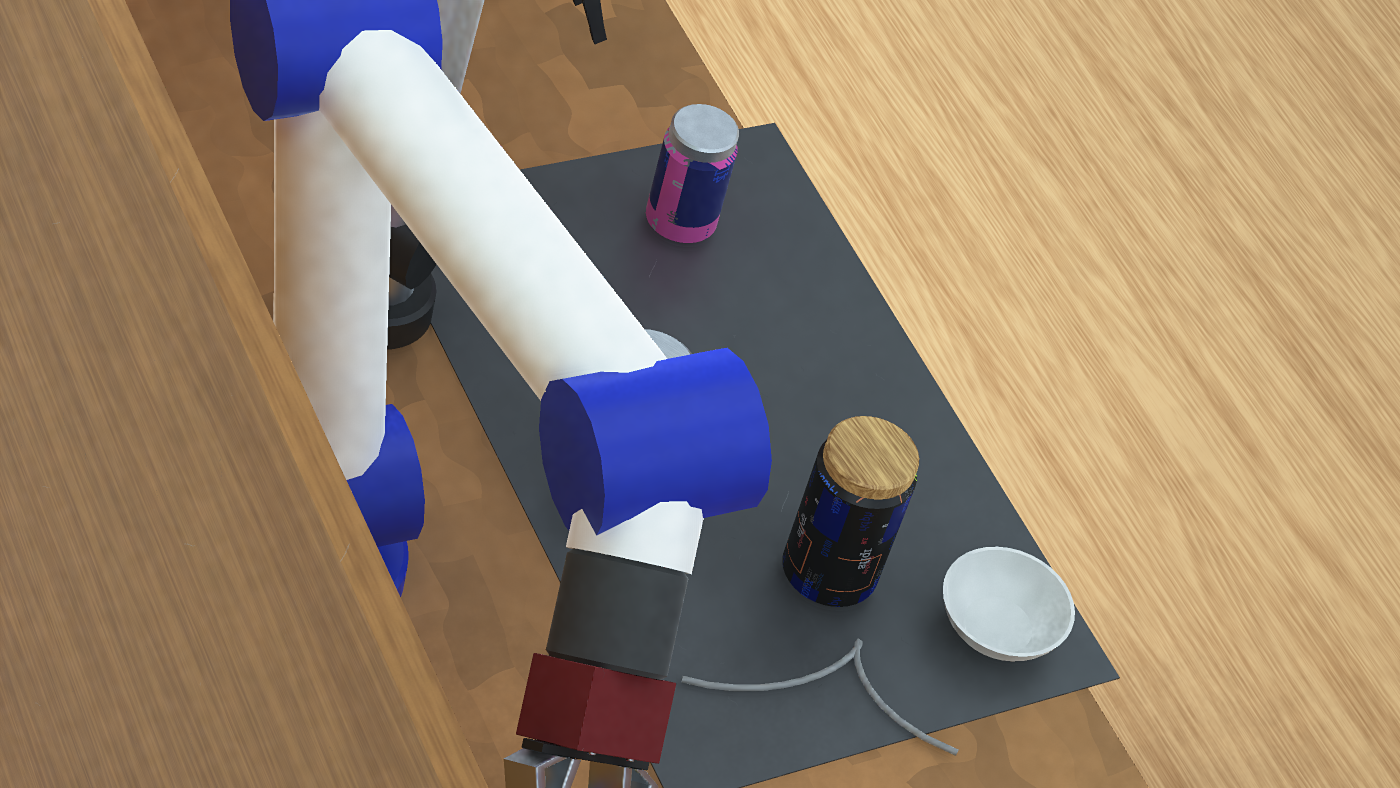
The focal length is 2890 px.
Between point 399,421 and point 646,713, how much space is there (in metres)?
0.396

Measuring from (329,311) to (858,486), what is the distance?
0.409 metres

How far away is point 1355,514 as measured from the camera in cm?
358.1

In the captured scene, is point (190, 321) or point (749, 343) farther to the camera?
point (749, 343)

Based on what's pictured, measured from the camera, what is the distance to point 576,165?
2411 millimetres

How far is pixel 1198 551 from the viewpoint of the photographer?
349.1 cm

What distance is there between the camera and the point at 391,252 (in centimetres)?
216.1

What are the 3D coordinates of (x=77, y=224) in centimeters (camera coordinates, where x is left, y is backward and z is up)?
(37.4, -173.9, 10.2)

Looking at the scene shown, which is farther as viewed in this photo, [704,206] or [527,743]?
[704,206]

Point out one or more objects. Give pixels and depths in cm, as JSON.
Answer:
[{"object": "jar", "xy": [851, 511], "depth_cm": 206.7}]

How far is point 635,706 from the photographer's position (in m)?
1.677

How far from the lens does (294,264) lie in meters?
1.868

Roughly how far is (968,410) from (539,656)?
1945mm

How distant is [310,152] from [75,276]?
165 mm

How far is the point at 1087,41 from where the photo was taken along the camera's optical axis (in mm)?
4082

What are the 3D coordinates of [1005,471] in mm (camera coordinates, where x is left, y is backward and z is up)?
(-371, -3516, -94)

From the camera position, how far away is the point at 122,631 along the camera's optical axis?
6.092 ft

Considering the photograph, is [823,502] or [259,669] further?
[823,502]
